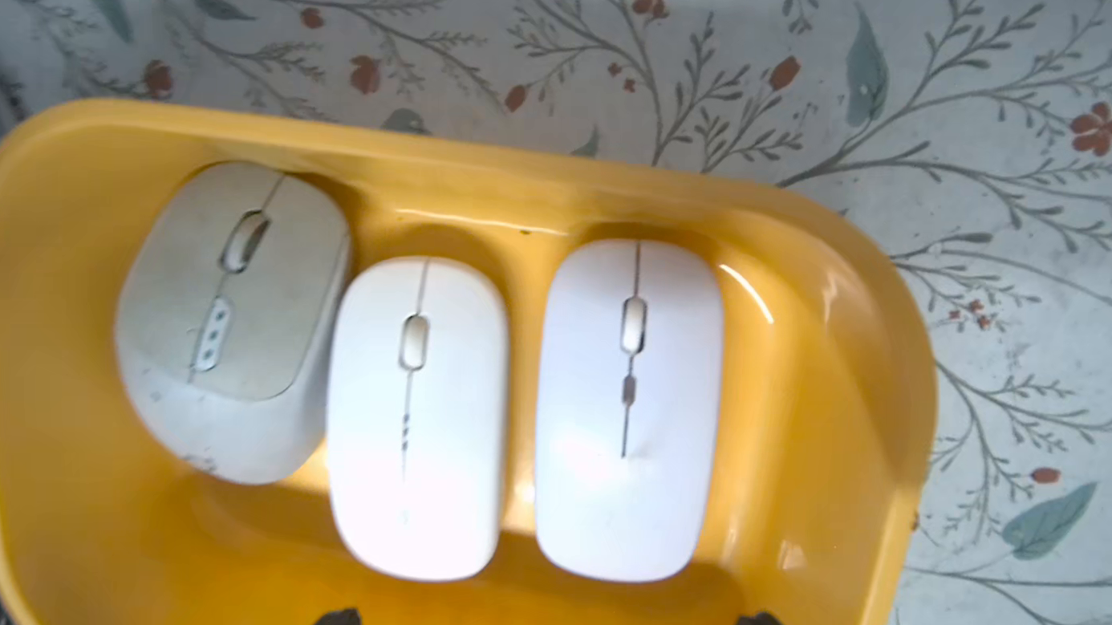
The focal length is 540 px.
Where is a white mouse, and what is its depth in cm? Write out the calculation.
Location: (417, 371)
Edge pixels: (412, 579), (422, 257)
Span in pixels = sqrt((422 - 412)^2 + (579 - 257)^2) = 322 px
Actual span ≈ 10.3 cm
Distance from the camera = focal length * actual span / span in pixels = 540 * 10.3 / 322 = 17.3 cm
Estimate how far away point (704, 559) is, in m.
0.201
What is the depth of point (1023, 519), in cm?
18.7
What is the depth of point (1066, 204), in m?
0.168
